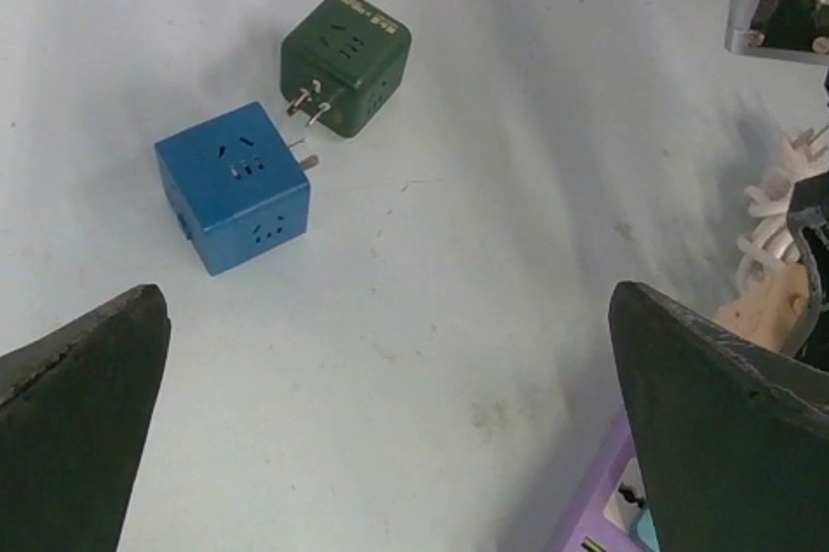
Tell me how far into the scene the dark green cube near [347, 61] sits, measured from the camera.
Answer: 41.7 cm
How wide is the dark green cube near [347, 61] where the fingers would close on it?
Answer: 6.8 cm
